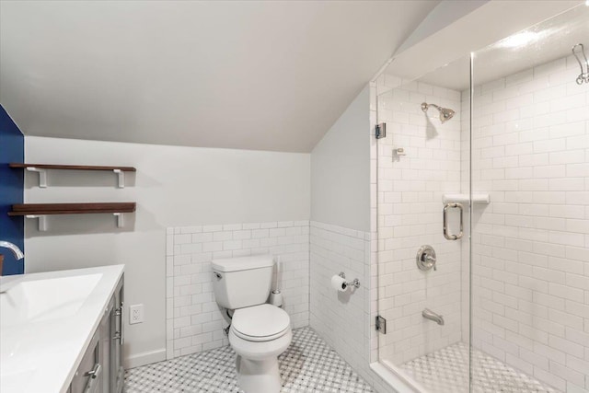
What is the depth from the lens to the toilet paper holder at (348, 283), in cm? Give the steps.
Edge pixels: (335, 283), (360, 283)
Real span parallel to the image plane ≈ 17.6 cm
Span in pixels = 360 - 335 = 25 px
Focal length ≈ 280 px
Distance from the camera = focal length × real span / span in pixels = 280 × 17.6 / 25 = 197.1 cm
